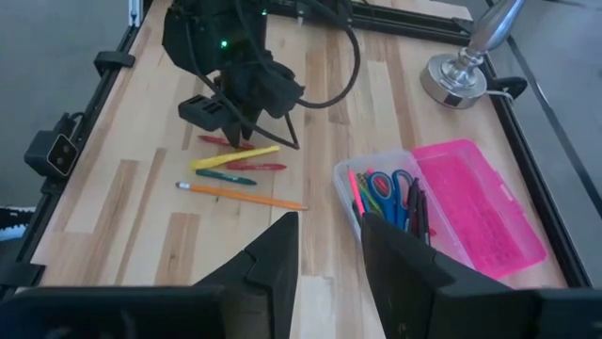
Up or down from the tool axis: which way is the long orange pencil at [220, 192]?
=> Down.
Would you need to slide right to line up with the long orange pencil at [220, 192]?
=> No.
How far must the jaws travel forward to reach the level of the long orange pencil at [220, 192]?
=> 301 mm.
